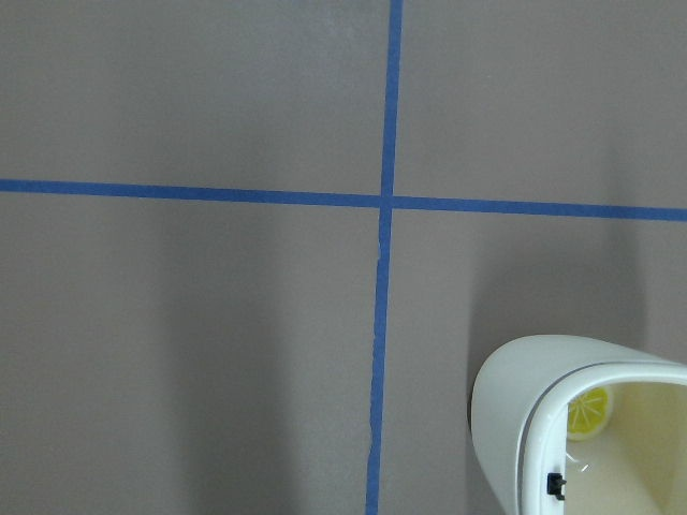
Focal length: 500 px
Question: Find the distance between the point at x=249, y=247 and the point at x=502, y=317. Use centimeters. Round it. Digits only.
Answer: 21

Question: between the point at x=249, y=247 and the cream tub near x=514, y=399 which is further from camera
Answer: point at x=249, y=247

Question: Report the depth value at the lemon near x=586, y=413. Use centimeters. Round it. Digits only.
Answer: 39

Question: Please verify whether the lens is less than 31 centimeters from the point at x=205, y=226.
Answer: nope

